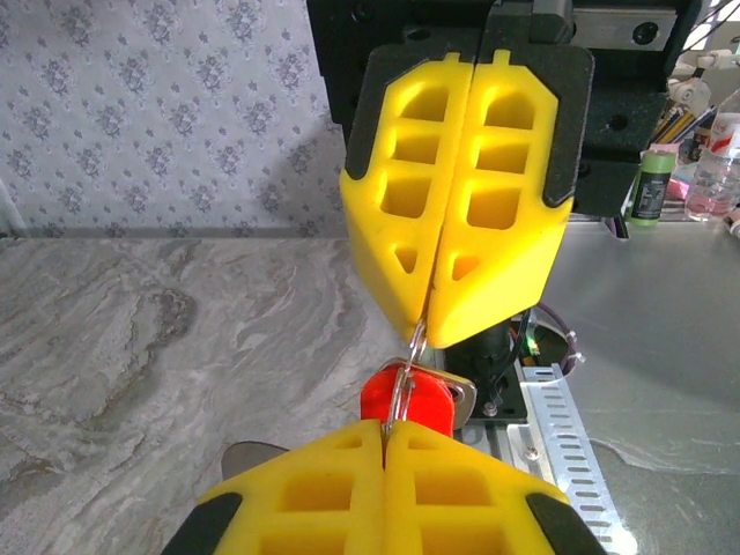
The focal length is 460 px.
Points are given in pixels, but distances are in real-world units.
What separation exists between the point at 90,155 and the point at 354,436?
823 millimetres

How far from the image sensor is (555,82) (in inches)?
3.95

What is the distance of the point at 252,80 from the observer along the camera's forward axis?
654mm

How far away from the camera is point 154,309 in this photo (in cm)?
56.4

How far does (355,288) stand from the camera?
59.3 centimetres

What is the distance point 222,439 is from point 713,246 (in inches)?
27.78

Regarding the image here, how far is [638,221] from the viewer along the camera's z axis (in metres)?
0.699

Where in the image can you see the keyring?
(406, 371)

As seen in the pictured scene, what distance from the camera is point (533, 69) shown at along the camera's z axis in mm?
102

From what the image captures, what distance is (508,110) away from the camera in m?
0.105

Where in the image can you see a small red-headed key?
(431,402)

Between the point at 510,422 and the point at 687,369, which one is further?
the point at 687,369

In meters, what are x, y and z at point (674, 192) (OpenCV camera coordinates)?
(0.511, -0.146, 0.767)

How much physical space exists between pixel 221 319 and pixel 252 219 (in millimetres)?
281

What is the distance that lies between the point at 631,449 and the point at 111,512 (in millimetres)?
432

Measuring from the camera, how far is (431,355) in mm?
495

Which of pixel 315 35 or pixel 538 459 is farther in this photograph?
pixel 538 459

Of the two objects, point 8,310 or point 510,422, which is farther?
point 8,310

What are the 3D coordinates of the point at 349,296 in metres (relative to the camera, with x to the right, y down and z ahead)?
(-0.033, 0.023, 0.579)
